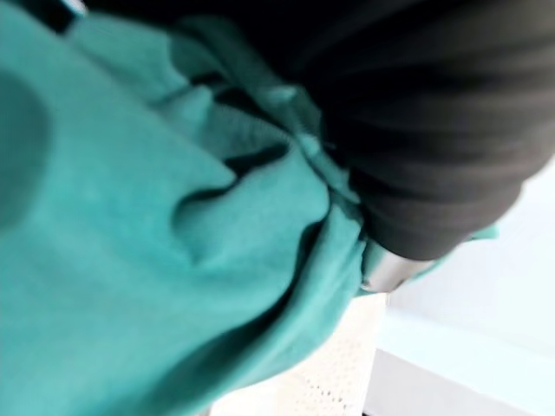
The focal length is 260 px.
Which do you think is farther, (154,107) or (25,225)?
(154,107)

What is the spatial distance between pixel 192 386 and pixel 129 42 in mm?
95

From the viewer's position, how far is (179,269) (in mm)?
67

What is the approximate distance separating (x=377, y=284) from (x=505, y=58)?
3.24 inches

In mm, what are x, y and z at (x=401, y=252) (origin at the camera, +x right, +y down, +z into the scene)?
(42, 13, 94)

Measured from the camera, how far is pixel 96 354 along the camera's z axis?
0.062 metres

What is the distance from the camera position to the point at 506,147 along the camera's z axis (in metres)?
0.068

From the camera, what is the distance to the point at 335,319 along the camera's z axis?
99mm

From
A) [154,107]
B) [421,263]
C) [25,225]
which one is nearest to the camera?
[25,225]

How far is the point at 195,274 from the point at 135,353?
0.98 inches

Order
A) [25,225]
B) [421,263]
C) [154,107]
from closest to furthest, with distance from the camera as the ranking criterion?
[25,225] < [154,107] < [421,263]

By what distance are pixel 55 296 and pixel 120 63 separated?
0.059 meters

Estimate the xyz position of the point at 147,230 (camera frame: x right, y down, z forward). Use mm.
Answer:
(-34, 3, 64)

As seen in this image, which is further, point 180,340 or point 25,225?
point 180,340

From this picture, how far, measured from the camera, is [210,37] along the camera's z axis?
74mm

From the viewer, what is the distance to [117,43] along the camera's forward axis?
6.8cm

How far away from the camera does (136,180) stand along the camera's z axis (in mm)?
63

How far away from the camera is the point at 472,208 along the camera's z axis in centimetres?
8.3

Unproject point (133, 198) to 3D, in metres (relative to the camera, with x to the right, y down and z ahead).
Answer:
(-0.036, -0.004, 0.063)

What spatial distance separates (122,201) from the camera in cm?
6.1

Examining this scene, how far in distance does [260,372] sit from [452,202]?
7.9cm

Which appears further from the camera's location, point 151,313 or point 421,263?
point 421,263

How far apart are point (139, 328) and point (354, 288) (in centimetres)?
7.2
